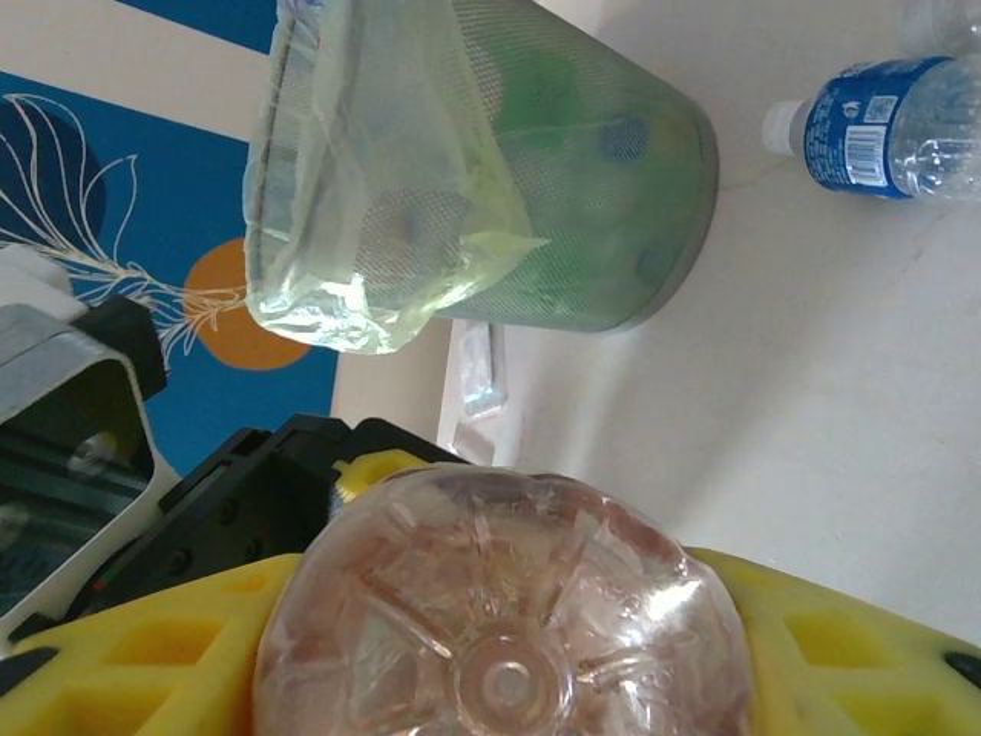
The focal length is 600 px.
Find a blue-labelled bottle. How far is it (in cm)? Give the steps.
Location: (891, 129)
Edge pixels: (872, 65), (872, 193)
Span in pixels = 193 − 65 = 128 px
True span ≈ 6.1 cm
Distance from the camera = focal length × true span ÷ span in pixels = 600 × 6.1 ÷ 128 = 28.6 cm
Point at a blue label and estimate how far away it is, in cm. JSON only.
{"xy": [853, 115], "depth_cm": 28.7}
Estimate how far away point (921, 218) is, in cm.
31.3
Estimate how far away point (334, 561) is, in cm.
6.9
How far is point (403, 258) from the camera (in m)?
0.335
